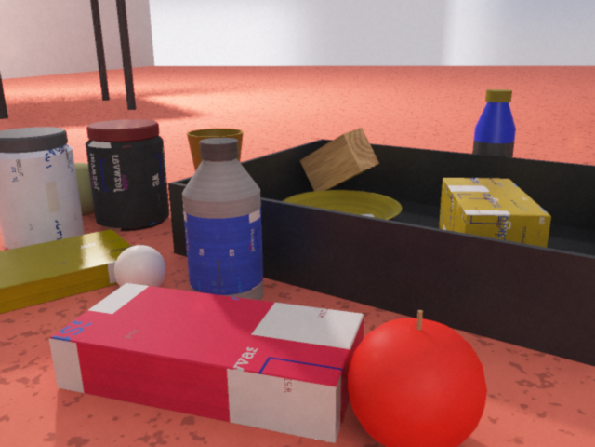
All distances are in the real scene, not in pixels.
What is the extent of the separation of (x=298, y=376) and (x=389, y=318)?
0.155m

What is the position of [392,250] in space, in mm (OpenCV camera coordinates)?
(74, 21, 421)

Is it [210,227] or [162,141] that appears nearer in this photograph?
[210,227]

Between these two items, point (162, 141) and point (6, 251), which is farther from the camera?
point (162, 141)

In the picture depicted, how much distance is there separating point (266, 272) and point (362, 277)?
99 mm

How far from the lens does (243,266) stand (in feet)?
1.419

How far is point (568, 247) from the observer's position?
22.07 inches

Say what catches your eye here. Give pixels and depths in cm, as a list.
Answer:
- bottle (223,224): 41.6 cm
- jar (127,174): 60.5 cm
- block (339,160): 65.8 cm

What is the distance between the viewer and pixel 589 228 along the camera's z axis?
0.612m

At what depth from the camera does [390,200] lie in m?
0.648

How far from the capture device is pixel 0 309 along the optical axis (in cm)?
43.8

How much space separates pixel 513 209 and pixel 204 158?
25.3cm

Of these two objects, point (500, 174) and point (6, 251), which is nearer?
point (6, 251)

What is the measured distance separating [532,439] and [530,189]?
1.315 feet

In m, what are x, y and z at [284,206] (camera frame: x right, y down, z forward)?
(-0.011, -0.015, 0.467)

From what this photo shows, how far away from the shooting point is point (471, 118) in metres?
1.506

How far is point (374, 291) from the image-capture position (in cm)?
44.0

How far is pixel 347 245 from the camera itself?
443 millimetres
